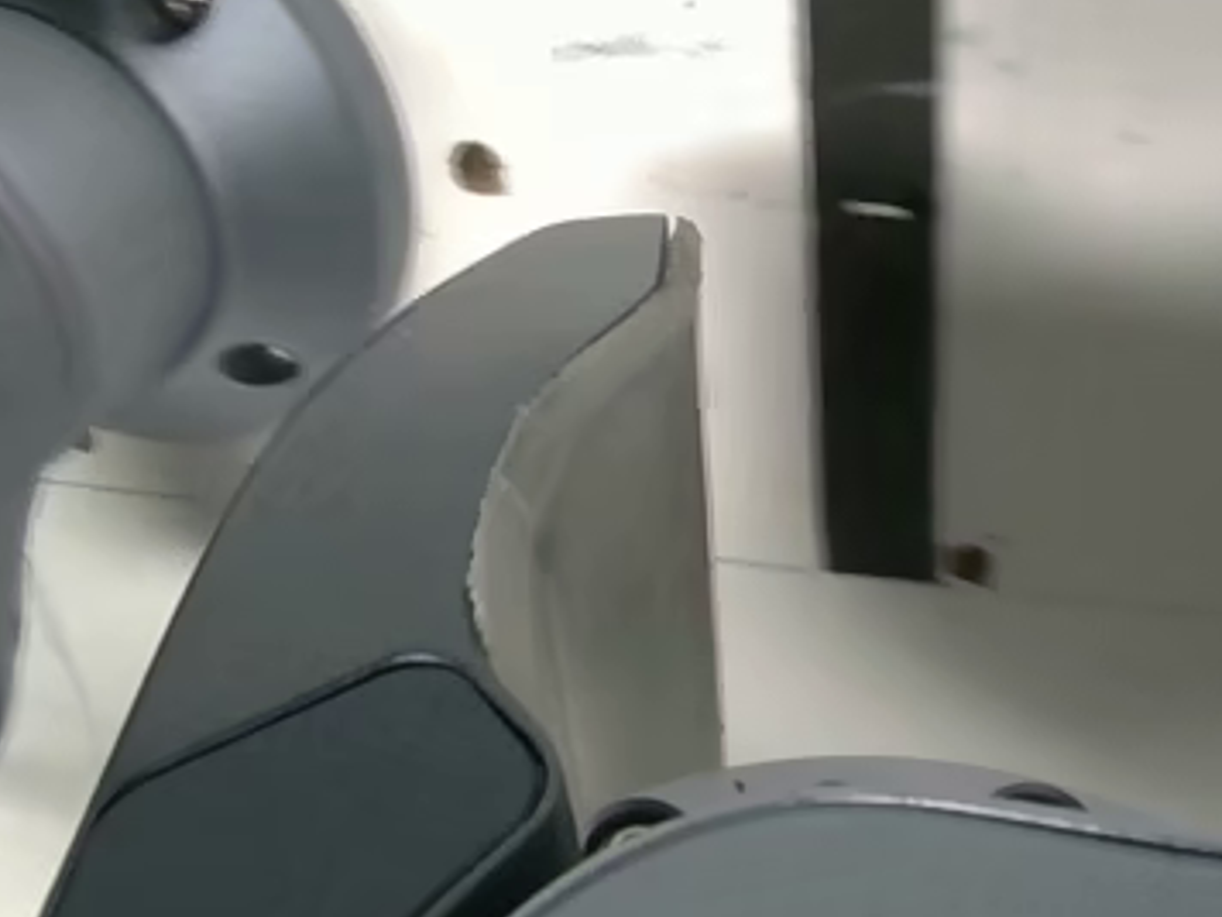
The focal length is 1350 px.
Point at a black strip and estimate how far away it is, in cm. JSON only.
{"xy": [873, 80], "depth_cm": 18.8}
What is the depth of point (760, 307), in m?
0.211
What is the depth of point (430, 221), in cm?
21.8
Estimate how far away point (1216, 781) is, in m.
0.235
